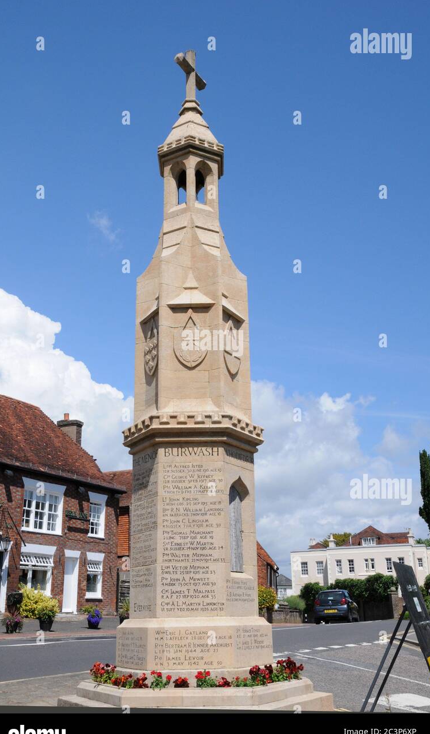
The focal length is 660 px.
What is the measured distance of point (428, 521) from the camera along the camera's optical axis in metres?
36.9

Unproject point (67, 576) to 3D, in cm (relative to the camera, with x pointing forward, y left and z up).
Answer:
(3129, 701, -994)

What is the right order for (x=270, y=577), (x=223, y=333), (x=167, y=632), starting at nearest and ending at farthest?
(x=167, y=632) < (x=223, y=333) < (x=270, y=577)

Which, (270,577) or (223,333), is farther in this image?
(270,577)

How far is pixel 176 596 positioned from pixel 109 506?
90.7 ft

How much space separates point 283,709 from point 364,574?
219 feet

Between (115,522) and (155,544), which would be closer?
(155,544)

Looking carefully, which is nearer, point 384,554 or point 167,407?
point 167,407

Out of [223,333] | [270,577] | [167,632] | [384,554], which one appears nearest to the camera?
[167,632]

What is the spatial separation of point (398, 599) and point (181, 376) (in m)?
42.4

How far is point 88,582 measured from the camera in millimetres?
32772

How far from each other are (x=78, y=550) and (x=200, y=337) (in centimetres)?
2525

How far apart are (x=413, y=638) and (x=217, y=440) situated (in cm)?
1569

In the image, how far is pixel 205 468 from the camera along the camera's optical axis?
29.2 feet

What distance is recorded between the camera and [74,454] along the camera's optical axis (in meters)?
35.1

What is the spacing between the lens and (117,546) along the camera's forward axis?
35777mm

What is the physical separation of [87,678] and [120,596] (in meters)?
23.2

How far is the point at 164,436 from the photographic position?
9027 mm

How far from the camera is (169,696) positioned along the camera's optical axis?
747cm

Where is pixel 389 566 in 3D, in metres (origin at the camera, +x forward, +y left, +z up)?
(69.12, -18.25, -20.88)

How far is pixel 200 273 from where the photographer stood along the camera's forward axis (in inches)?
396

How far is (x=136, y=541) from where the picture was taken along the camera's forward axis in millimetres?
9266

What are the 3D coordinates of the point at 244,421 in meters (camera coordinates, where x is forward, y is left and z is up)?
(9.43, -0.42, -0.78)
